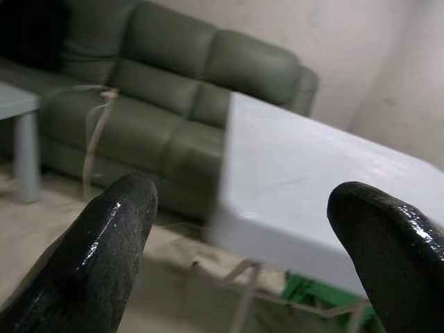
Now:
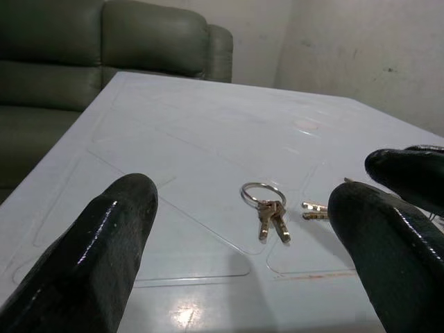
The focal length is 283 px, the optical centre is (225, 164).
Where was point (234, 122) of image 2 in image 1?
[330, 155]
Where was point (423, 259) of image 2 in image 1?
on the gripper
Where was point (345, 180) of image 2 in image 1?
hidden
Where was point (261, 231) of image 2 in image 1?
hidden
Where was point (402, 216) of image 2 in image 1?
on the gripper
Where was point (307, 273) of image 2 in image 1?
hidden
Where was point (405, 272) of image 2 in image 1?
on the gripper
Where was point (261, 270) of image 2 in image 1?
hidden
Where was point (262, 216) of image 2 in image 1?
hidden
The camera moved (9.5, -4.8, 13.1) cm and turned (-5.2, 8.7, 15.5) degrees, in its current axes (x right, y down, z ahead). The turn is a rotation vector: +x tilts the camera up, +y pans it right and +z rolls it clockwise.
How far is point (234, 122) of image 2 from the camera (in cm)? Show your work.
Same point in image 1: (330, 155)
Lens distortion: small
Without the rotation = (330, 155) rotated by (5.2, -8.7, -15.5) degrees = (275, 109)
Parallax in x = 275 - 234 = 41 px
Pixels from centre = 275 - 225 = 50 px
Depth = (focal length × move right - pixels from centre × move ahead) / parallax = (283 × 9.5 - 50 × 13.1) / 41 = (2688.5 - 655) / 41 = 2033.5 / 41 = 49.6 cm
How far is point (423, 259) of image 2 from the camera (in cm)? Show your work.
Same point in image 1: it moves with the camera, so can't triangulate
Estimated depth ≈ 6.0 cm
